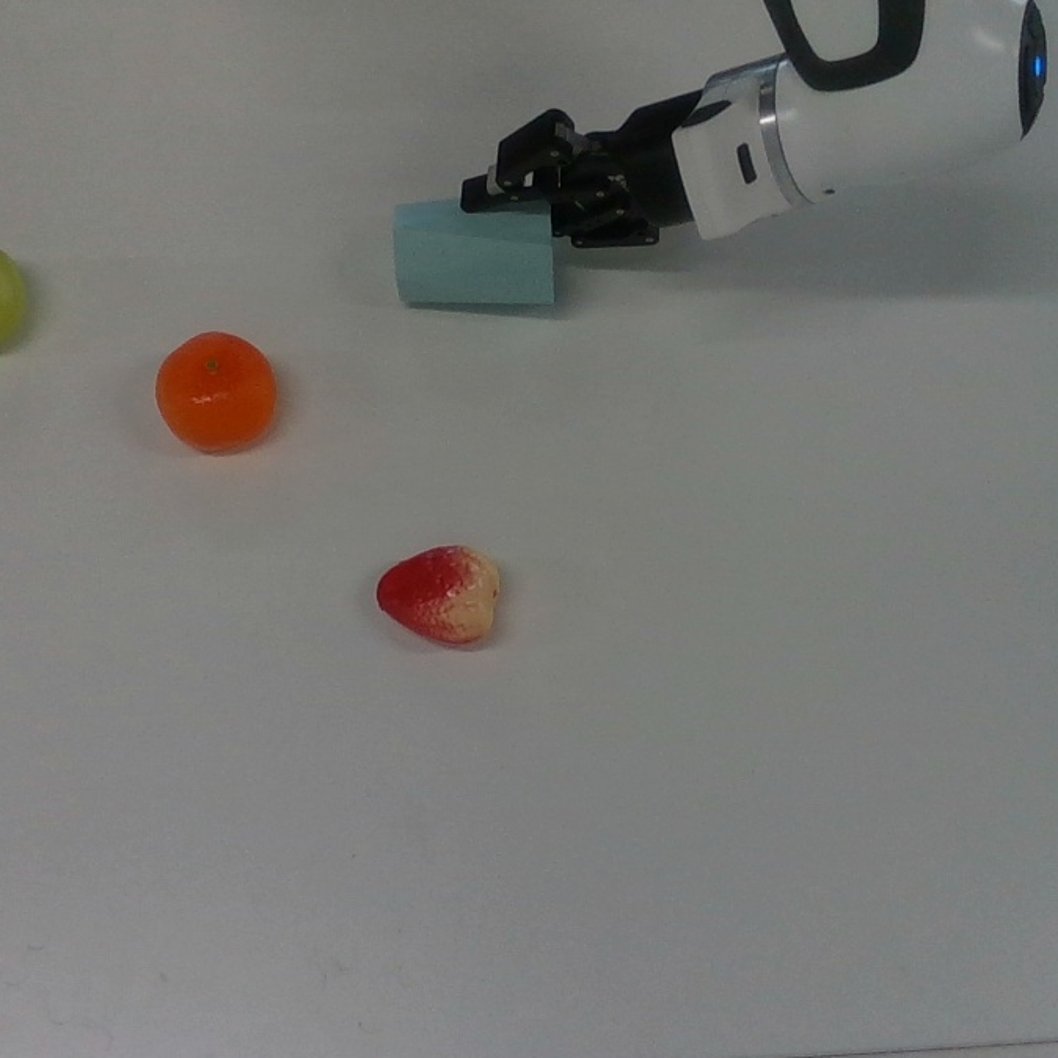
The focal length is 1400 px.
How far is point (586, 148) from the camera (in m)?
0.851
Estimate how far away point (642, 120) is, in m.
0.840
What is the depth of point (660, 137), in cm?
82.8
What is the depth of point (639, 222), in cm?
92.8
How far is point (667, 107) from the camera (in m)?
0.834
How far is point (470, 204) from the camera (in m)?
0.916
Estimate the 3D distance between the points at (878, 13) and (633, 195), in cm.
18.4
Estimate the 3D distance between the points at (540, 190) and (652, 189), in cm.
7.9
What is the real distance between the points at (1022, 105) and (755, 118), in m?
0.139
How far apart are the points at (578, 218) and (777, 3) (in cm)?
21.2
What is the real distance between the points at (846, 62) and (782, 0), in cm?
4.7
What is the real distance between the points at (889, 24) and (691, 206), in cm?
16.5
